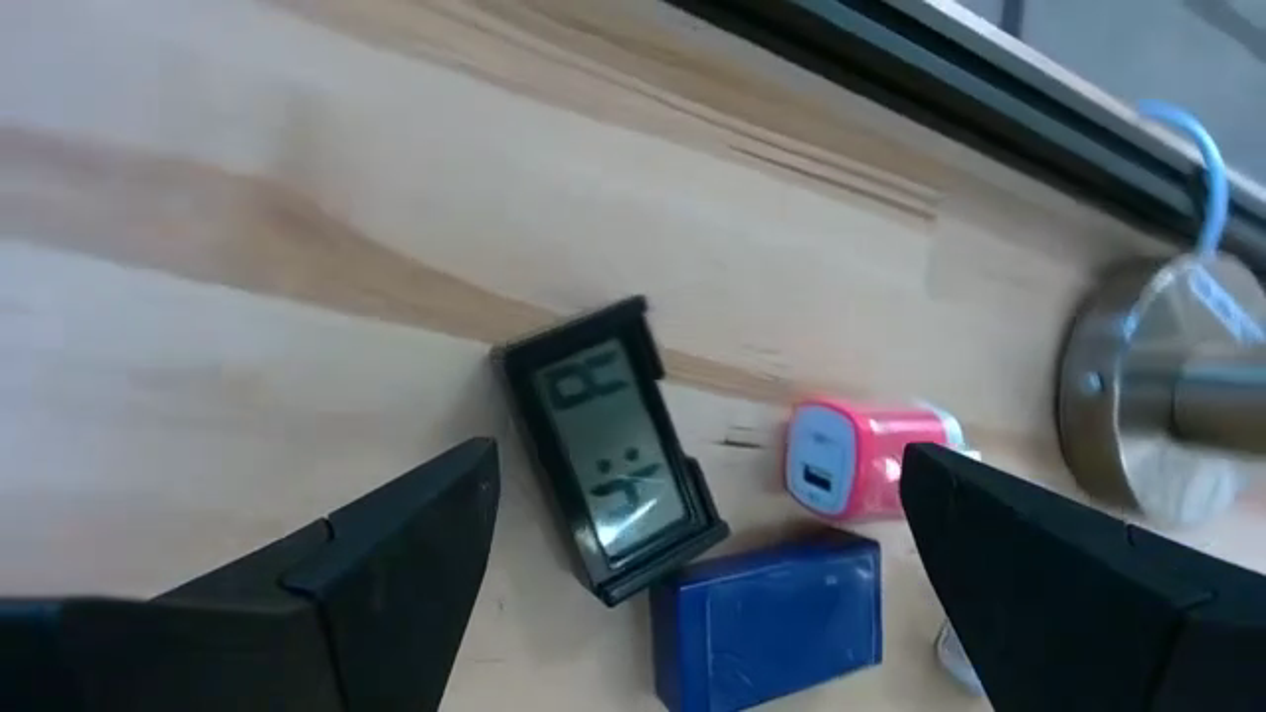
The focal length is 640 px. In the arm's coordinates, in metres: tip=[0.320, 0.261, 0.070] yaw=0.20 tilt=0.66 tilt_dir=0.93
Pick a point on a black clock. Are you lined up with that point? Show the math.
Black clock: at (608, 445)
Spot straight below the gripper: (595, 457)
Gap right in the picture ≈ 0.003 m
Gap up in the picture ≈ 0.003 m
Picture right, in the arm's axes = (cos(yaw), sin(yaw)) = (cos(0.20), sin(0.20)) = (0.980, 0.199)
Picture up, in the arm's axes = (-sin(yaw), cos(yaw)) = (-0.199, 0.980)
Move = gap right · picture right + gap up · picture up = 0.003 · (0.980, 0.199) + 0.003 · (-0.199, 0.980) = (0.002, 0.004) m
New position = tip + move = (0.320, 0.261) + (0.002, 0.004) = (0.322, 0.265) m
Length of the move = √(0.002² + 0.004²) = 0.004 m
Lined up (within 0.02 m)? 0.004 < 0.02, so yes
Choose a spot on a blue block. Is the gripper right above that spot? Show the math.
Blue block: at (768, 622)
Spot straight below the gripper: (595, 457)
Gap right in the picture ≈ 0.044 m
Gap up in the picture ≈ -0.041 m
Picture right, in the arm's axes = (cos(yaw), sin(yaw)) = (cos(0.20), sin(0.20)) = (0.980, 0.199)
Picture up, in the arm's axes = (-sin(yaw), cos(yaw)) = (-0.199, 0.980)
Move = gap right · picture right + gap up · picture up = 0.044 · (0.980, 0.199) + (-0.041) · (-0.199, 0.980) = (0.051, -0.031) m
New position = tip + move = (0.320, 0.261) + (0.051, -0.031) = (0.371, 0.230) m
Length of the move = √(0.051² + (-0.031)²) = 0.060 m
Lined up (within 0.02 m)? 0.060 ≥ 0.02, so no
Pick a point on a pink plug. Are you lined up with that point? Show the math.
Pink plug: at (853, 453)
Spot straight below the gripper: (595, 457)
Gap right in the picture ≈ 0.059 m
Gap up in the picture ≈ -0.001 m
Picture right, in the arm's axes = (cos(yaw), sin(yaw)) = (cos(0.20), sin(0.20)) = (0.980, 0.199)
Picture up, in the arm's axes = (-sin(yaw), cos(yaw)) = (-0.199, 0.980)
Move = gap right · picture right + gap up · picture up = 0.059 · (0.980, 0.199) + (-0.001) · (-0.199, 0.980) = (0.058, 0.011) m
New position = tip + move = (0.320, 0.261) + (0.058, 0.011) = (0.378, 0.272) m
Length of the move = √(0.058² + 0.011²) = 0.059 m
Lined up (within 0.02 m)? 0.059 ≥ 0.02, so no
